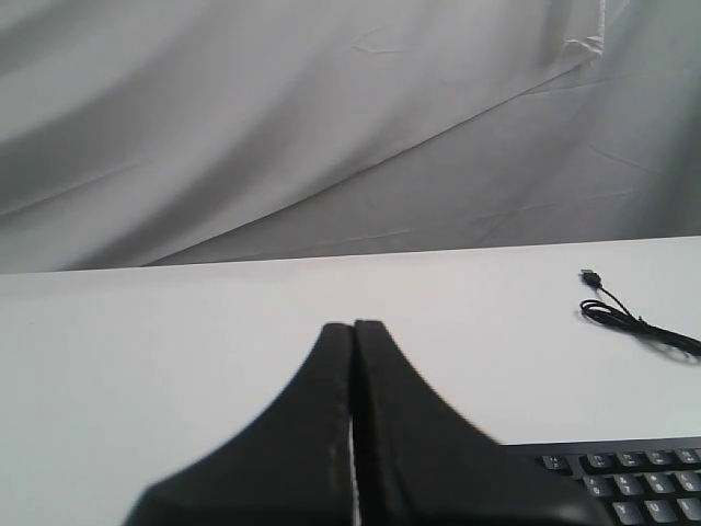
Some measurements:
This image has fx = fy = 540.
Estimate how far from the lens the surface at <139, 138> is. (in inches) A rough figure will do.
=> 28 inches
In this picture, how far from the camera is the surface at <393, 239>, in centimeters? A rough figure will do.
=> 77 centimeters
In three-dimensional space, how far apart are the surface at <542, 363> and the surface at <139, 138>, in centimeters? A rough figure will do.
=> 58 centimeters
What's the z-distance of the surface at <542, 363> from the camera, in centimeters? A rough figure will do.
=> 33 centimeters
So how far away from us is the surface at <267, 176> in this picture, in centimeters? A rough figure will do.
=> 73 centimeters
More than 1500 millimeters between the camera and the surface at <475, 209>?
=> No
